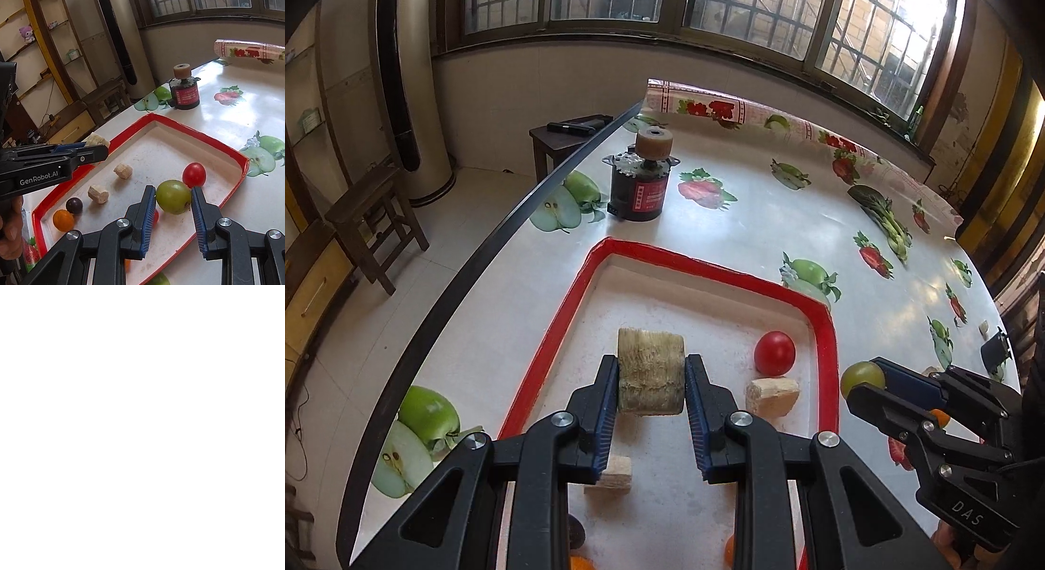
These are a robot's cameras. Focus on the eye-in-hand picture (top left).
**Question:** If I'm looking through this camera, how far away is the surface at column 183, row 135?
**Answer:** The depth of the surface at column 183, row 135 is 0.273 m.

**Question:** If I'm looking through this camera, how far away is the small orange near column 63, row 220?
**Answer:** The depth of the small orange near column 63, row 220 is 0.210 m.

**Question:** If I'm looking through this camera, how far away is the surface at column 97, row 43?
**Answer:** The depth of the surface at column 97, row 43 is 1.822 m.

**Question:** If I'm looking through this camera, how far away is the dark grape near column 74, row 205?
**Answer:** The depth of the dark grape near column 74, row 205 is 0.233 m.

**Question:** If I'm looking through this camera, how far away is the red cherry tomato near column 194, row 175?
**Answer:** The depth of the red cherry tomato near column 194, row 175 is 0.190 m.

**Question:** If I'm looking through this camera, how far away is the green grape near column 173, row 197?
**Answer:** The depth of the green grape near column 173, row 197 is 0.107 m.

